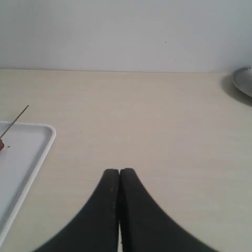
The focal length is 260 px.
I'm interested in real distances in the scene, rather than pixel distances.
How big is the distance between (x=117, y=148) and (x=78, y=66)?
0.33 metres

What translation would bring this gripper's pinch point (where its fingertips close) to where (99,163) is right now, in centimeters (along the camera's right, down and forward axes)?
(-3.7, 2.7, 26.7)

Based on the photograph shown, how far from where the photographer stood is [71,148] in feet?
1.36

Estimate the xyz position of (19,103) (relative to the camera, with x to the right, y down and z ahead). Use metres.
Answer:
(-0.216, -0.045, 0.520)

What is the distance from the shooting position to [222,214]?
32.6 centimetres

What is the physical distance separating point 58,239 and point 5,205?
29.3 centimetres

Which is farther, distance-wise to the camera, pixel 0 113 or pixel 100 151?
pixel 0 113

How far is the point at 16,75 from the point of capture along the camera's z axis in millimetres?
626

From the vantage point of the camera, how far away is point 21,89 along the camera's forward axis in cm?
56.8

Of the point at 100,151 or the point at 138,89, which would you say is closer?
the point at 100,151

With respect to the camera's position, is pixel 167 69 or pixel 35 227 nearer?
pixel 35 227

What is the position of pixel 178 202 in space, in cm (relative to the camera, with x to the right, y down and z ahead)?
(6.6, 9.7, 33.7)

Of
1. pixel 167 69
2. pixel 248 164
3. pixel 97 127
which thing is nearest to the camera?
pixel 248 164

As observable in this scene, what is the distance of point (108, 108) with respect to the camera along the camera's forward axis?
516 mm

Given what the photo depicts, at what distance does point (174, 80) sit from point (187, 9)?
0.16 meters

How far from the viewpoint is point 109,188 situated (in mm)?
96

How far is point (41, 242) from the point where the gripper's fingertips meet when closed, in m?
0.21

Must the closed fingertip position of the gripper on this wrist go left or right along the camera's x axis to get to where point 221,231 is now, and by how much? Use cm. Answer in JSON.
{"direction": "right", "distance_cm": 11.2}

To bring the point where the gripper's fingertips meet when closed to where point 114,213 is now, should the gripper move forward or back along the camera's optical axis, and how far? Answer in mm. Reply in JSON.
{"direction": "back", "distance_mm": 39}

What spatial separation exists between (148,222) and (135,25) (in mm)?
579

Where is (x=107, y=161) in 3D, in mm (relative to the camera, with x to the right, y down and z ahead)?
(-28, 53, 392)

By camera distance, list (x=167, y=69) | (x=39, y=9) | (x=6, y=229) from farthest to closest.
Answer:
(x=167, y=69), (x=39, y=9), (x=6, y=229)

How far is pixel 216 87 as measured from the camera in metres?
0.61

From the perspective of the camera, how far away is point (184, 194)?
1.138 ft

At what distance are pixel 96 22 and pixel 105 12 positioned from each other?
30 mm

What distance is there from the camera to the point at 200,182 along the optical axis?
0.37 m

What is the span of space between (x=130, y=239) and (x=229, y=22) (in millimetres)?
628
